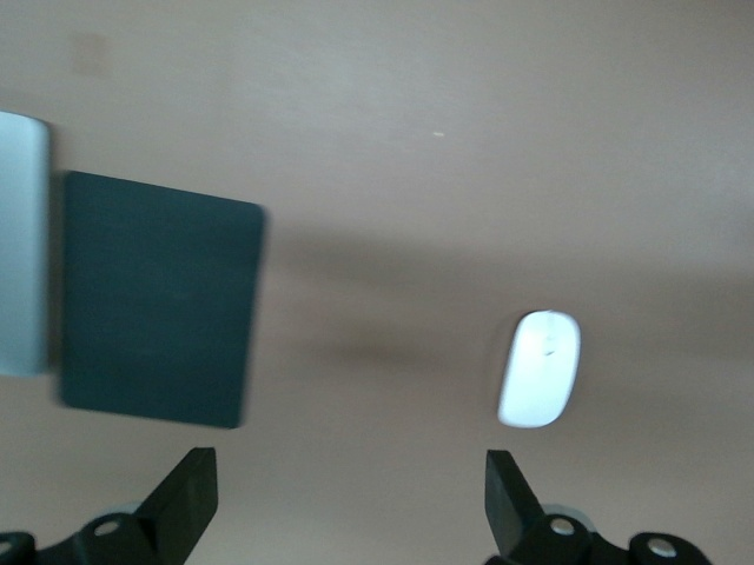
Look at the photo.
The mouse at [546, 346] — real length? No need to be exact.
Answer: Around 4 in
